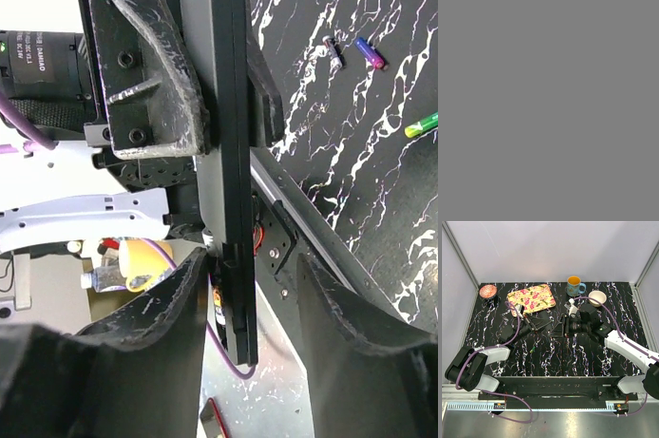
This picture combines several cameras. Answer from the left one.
**how far forward must the claw go to be level with the green-yellow battery at (x=428, y=123)
I need it in millimetres. Just the number.**
185

**Please say if the green-yellow battery at (x=428, y=123) is on the left or right of the tool.**
right

